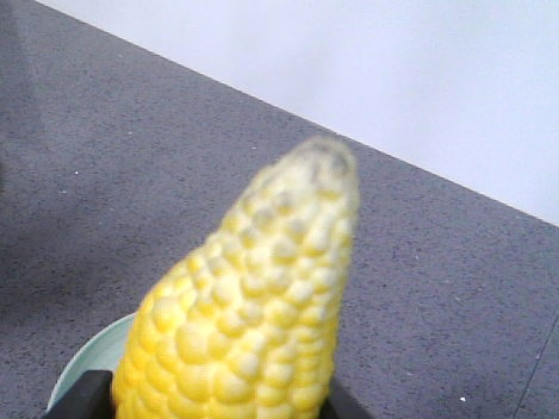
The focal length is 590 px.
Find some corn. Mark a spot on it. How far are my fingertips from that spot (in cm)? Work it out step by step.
Where the fingertips would meet: at (208, 411), depth ~ 12.0 cm
Corn: at (224, 371), depth ~ 9.3 cm
Ahead = object depth - fingertip depth = 9.3 - 12.0 = -2.7 cm
Right of the fingertips ~ 0.2 cm
Down from the fingertips ~ -1.3 cm
Straight-line distance = sqrt(ahead**2 + right**2 + down**2) = sqrt((-2.7)**2 + 0.2**2 + (-1.3)**2) = 3.0 cm
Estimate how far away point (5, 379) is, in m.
0.430
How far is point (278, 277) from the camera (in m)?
0.089
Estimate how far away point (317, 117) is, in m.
0.666
